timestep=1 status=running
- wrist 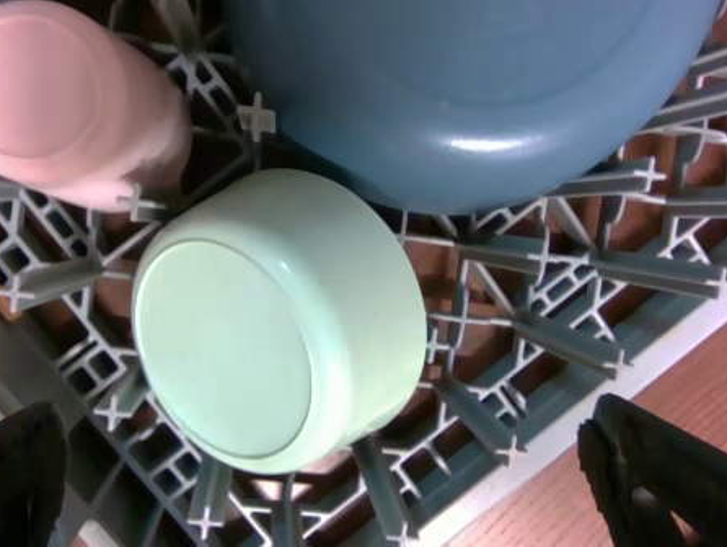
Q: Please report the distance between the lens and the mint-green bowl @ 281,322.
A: 6.7in
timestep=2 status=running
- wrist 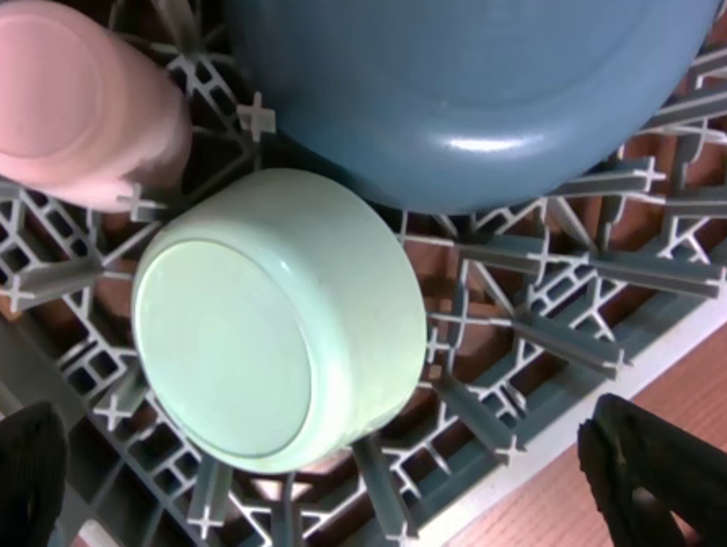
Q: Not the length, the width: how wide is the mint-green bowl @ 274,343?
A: 4.2in
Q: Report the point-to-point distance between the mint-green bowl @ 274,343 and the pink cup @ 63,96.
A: 4.0in
